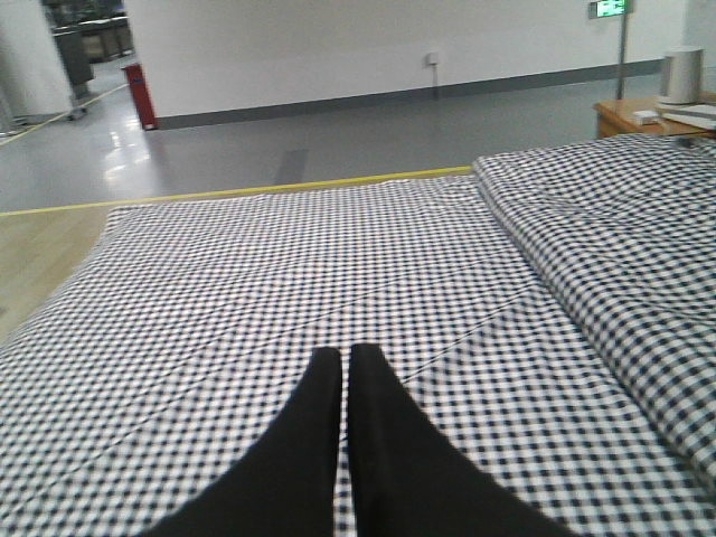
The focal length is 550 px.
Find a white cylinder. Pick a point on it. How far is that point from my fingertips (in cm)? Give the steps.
Where the fingertips would meet: at (345, 383), depth ≈ 12.0 cm
White cylinder: at (682, 66), depth ≈ 179.8 cm
Forward = object depth - fingertip depth = 179.8 - 12.0 = 167.8 cm
Right of the fingertips ≈ 109.4 cm
Down from the fingertips ≈ -60.7 cm
Total distance = √(forward² + right² + down²) = √(167.8² + 109.4² + (-60.7)²) = 209.3 cm
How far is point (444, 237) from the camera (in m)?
1.206
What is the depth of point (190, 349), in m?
0.892
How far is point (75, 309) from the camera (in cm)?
105.8
